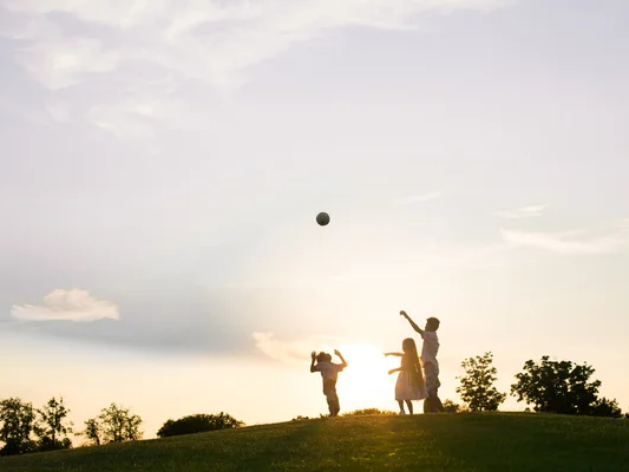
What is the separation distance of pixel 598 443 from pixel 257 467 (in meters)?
11.3

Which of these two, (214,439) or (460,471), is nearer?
(460,471)

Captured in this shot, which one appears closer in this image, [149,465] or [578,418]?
[149,465]

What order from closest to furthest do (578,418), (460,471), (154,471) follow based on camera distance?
(460,471) < (154,471) < (578,418)

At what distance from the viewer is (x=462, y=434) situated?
27152 mm

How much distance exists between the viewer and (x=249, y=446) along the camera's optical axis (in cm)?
2932

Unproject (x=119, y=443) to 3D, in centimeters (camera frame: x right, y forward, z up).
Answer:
(-923, 3639, -982)

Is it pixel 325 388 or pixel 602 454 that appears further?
pixel 325 388

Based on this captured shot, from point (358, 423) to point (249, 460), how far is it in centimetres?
634

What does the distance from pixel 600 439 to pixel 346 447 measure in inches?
337

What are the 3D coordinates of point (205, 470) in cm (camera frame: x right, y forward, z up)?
(-358, 2533, -773)

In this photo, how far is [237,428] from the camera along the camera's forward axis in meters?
36.5

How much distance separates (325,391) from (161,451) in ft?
30.7

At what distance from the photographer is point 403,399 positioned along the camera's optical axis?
32.2 m

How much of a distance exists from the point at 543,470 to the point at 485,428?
6.12 meters

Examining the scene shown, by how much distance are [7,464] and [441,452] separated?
1887cm

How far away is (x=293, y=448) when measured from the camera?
27.4m

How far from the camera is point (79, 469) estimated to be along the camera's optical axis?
2780 cm

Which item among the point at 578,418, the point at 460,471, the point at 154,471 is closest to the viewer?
the point at 460,471

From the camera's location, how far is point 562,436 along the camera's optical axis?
2660cm

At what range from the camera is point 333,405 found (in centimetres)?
3738

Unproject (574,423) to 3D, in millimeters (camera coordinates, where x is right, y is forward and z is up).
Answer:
(9992, 29709, -7208)

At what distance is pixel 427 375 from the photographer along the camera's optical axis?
3132 cm
